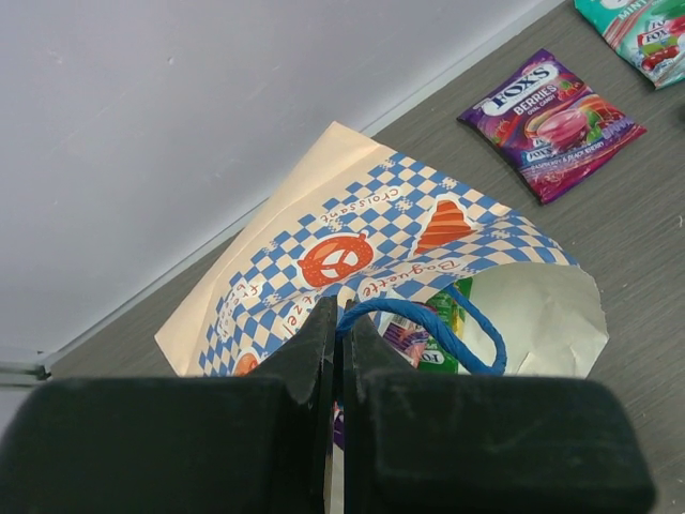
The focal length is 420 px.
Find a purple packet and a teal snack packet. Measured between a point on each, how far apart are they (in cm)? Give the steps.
Purple packet: at (552, 127), depth: about 46.2 cm
Teal snack packet: at (643, 31), depth: about 47.9 cm
Gap across the image: about 16.3 cm
Depth gap = 47.9 - 46.2 = 1.7 cm
Straight-line distance = sqrt(gap across the image^2 + depth gap^2) = sqrt(16.3^2 + 1.7^2) = 16.4 cm
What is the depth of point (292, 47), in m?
0.437
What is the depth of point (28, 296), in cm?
51.7
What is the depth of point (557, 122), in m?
0.463
